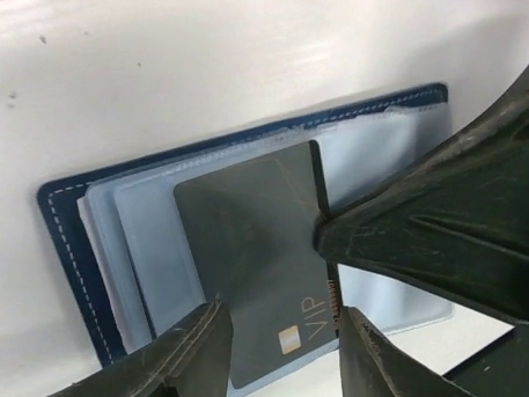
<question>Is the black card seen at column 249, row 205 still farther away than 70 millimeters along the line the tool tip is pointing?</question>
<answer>no</answer>
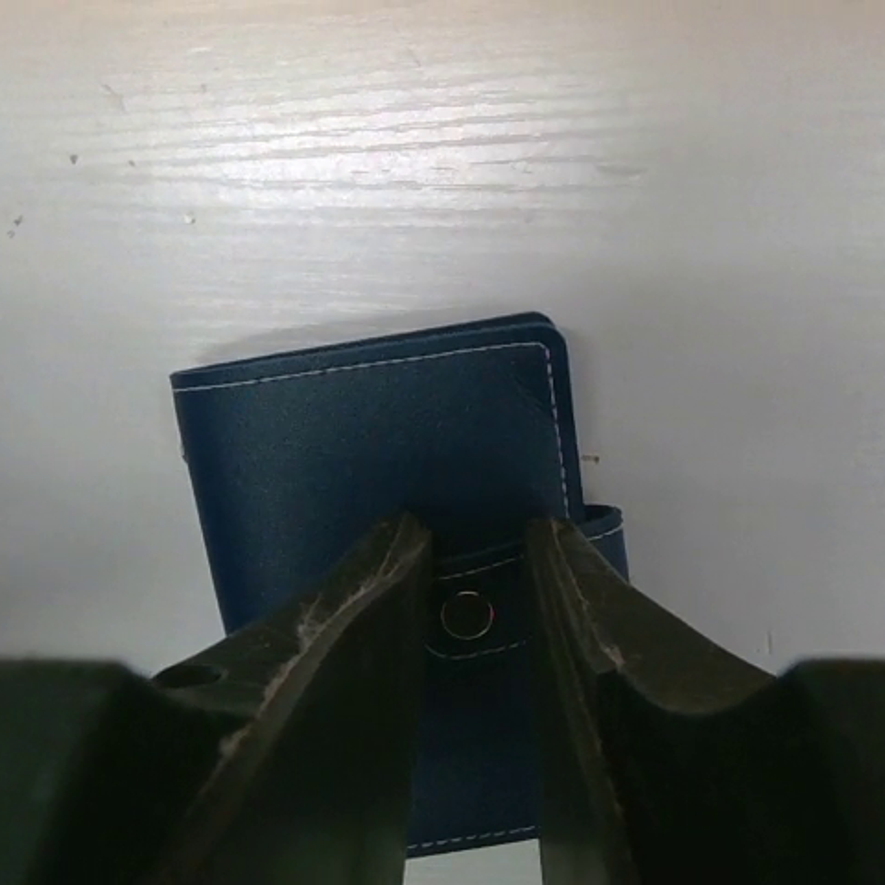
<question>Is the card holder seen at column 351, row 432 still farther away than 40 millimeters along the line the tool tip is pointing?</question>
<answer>no</answer>
